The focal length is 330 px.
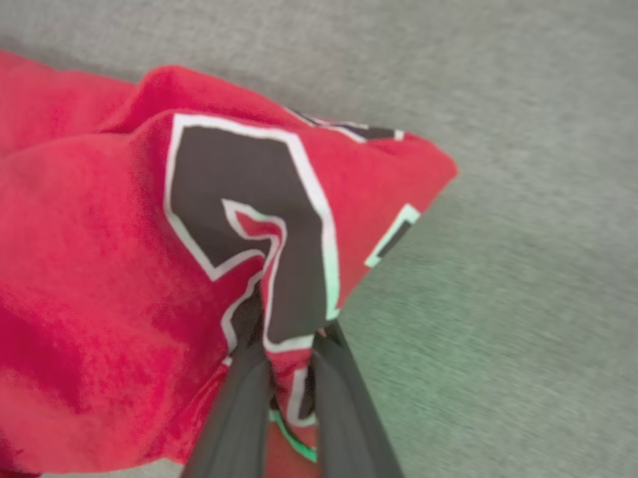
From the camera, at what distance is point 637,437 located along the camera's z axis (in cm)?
12.1

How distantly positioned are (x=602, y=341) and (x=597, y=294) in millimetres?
17

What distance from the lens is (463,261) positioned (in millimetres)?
115

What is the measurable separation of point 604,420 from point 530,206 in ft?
0.265

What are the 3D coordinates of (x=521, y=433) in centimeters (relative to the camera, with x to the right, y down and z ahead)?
(7.1, 6.9, 12.1)

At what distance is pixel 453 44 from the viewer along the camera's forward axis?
0.110 meters

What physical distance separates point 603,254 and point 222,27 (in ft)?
0.489

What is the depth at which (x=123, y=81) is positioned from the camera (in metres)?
0.101

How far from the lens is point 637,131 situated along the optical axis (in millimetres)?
112

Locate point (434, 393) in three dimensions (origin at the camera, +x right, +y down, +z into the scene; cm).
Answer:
(4.1, 5.5, 12.0)

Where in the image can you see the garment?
[60, 265]

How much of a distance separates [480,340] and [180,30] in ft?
0.494

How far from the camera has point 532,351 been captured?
11.8 cm

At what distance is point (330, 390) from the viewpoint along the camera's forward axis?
0.211 feet

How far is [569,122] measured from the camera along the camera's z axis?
111 mm
